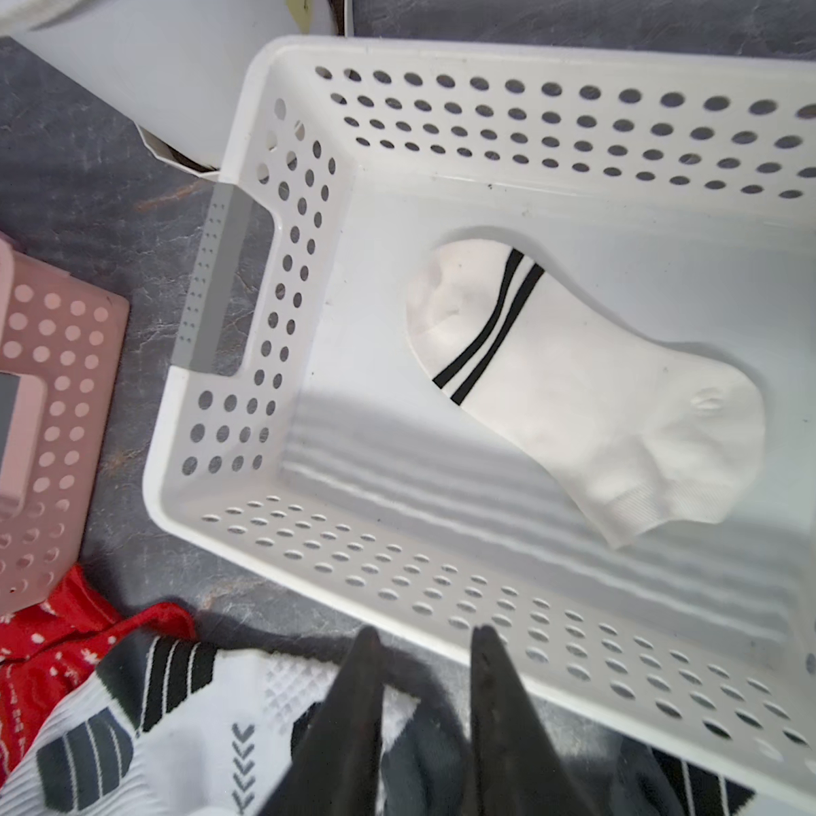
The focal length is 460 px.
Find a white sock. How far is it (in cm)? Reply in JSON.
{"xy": [638, 420], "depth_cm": 21.6}
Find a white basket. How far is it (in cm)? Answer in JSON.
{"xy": [320, 468], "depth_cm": 26.5}
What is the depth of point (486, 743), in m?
0.069
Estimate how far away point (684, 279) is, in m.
0.219
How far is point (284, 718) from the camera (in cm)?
24.6
